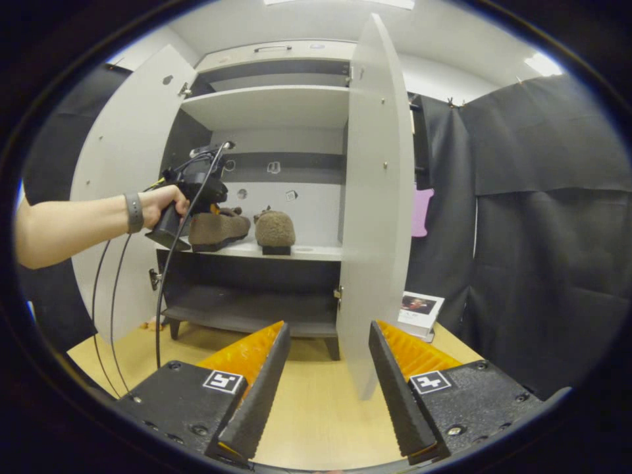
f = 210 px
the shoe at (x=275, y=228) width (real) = 71 millimetres
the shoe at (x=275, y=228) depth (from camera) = 361 millimetres
